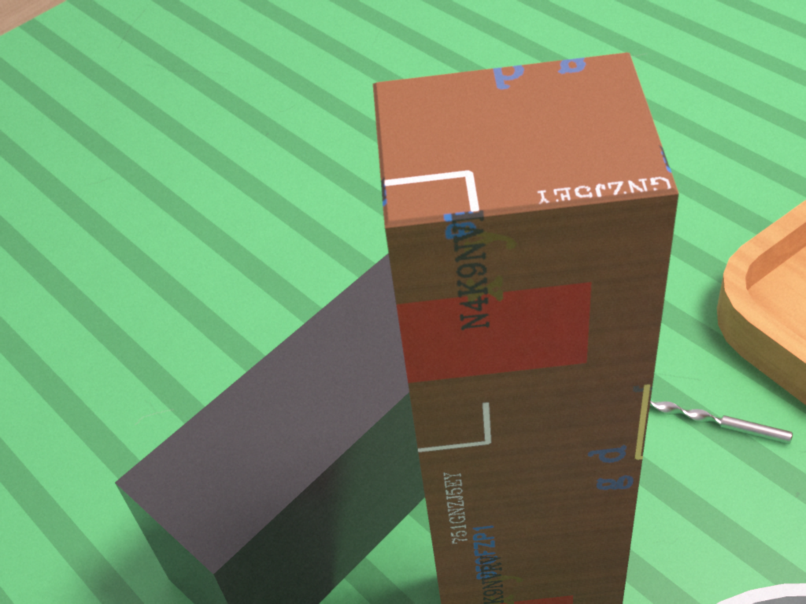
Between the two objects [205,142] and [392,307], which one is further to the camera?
[205,142]

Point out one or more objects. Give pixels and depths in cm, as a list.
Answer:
- box (528, 315): 19.8 cm

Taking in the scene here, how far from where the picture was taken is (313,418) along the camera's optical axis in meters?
0.33

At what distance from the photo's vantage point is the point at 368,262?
45.2 cm

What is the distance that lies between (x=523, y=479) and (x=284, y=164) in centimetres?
28.8

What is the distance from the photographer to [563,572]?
0.28 metres

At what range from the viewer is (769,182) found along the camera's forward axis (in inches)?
18.12

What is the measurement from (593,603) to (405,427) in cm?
8.1

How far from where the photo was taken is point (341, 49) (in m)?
0.55

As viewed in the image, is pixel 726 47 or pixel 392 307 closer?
pixel 392 307

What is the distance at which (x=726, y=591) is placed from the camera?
343 mm

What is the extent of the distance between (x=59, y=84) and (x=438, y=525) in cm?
39.0

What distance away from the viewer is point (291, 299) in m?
0.44

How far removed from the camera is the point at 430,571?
1.170 feet

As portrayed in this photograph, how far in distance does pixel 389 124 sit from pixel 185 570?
7.26 inches

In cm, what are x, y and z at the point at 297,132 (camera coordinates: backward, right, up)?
(-51.2, -5.0, 8.1)

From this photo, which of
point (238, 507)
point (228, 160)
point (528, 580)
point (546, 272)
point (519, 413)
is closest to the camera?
point (546, 272)

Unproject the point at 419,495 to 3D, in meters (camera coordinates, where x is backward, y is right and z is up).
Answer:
(-0.371, 0.006, -0.067)
